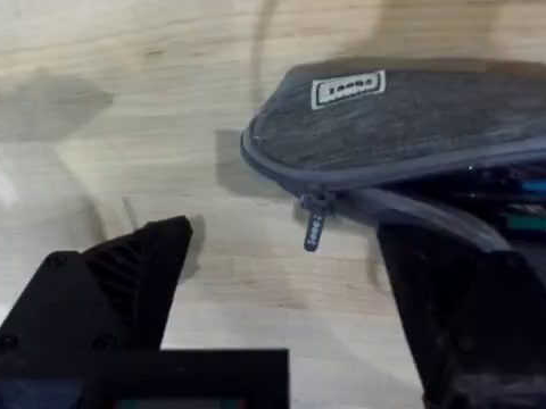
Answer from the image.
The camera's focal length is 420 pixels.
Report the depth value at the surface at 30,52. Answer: 29.3 centimeters.
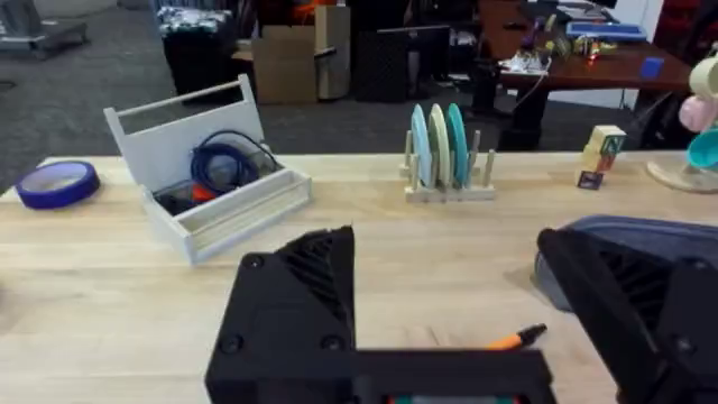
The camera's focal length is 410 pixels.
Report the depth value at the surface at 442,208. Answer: 56.6 centimeters.
